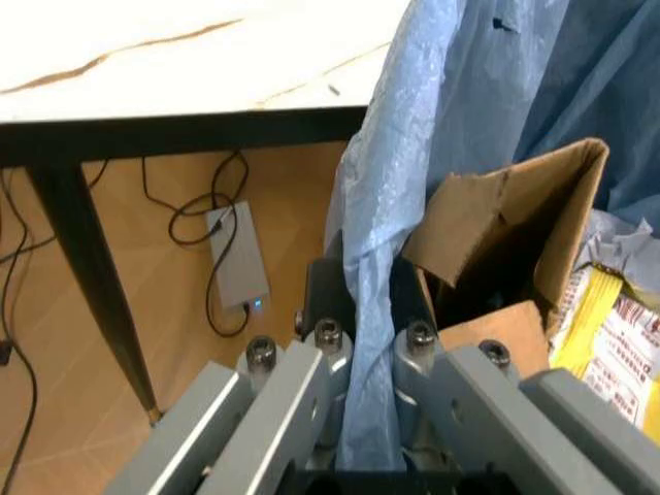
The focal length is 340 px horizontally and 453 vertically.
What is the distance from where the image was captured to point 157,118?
0.222 meters

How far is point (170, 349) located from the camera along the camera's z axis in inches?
34.83

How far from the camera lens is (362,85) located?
0.257 m

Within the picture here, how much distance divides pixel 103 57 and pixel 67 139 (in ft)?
0.166

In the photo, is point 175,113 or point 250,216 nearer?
point 175,113

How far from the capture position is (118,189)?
3.434 feet

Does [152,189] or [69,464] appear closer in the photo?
[69,464]

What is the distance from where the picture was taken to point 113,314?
0.481 m

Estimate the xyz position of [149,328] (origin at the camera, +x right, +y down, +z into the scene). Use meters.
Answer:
(-0.481, 0.155, 0.898)

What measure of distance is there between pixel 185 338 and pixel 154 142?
752mm

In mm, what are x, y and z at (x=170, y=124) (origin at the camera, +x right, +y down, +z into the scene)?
(-107, -65, 227)

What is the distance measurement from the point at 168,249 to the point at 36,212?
40.2 centimetres

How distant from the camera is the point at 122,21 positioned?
0.808 ft

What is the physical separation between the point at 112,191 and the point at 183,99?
997mm

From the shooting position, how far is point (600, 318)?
0.538 ft

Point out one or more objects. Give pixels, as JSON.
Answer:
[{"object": "blue bag", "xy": [376, 258]}, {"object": "cardboard", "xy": [495, 222]}]

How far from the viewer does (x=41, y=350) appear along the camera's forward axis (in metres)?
0.853

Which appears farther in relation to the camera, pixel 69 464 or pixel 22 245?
pixel 22 245
